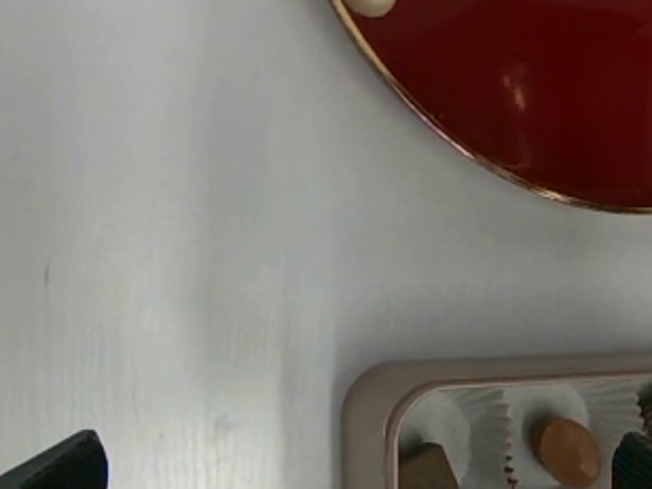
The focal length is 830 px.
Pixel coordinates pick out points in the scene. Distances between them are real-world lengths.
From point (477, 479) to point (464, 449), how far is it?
1.3cm

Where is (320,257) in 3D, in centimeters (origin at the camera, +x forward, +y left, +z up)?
(32.7, 0.2, -0.5)

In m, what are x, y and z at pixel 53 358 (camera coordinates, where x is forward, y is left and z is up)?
(0.300, 0.097, -0.041)

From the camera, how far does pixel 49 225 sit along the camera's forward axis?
0.991ft

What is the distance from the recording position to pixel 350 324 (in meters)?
0.329

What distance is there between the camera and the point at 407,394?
282mm

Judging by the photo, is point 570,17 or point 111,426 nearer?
point 111,426

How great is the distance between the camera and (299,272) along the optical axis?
32.4 centimetres

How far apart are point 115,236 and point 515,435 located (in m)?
0.177

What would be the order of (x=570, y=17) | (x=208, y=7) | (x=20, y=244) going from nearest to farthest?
(x=20, y=244) < (x=208, y=7) < (x=570, y=17)

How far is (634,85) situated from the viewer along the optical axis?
0.361 meters

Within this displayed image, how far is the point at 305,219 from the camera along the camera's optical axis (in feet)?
1.069

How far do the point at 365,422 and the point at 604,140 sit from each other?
16.1 cm

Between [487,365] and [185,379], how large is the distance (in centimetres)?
11.7

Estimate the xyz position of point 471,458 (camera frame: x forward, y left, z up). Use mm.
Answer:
(326, -59, -86)

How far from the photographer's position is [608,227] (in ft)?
1.180

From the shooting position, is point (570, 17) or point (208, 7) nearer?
point (208, 7)

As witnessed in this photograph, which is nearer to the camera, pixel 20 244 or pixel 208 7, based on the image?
pixel 20 244

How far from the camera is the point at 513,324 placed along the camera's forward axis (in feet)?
1.138

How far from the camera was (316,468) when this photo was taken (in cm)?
32.3

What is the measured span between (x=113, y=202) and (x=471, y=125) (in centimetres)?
14.2

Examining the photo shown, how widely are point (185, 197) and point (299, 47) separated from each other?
7.2 centimetres

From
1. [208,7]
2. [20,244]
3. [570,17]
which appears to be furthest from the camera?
[570,17]
